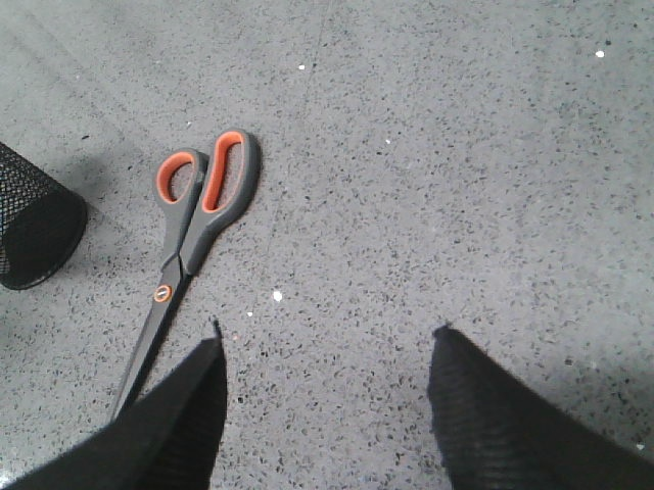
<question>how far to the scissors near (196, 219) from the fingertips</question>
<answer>21.2 centimeters</answer>
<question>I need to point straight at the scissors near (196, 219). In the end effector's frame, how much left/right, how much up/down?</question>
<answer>left: 8.0 centimeters and down: 2.9 centimeters</answer>
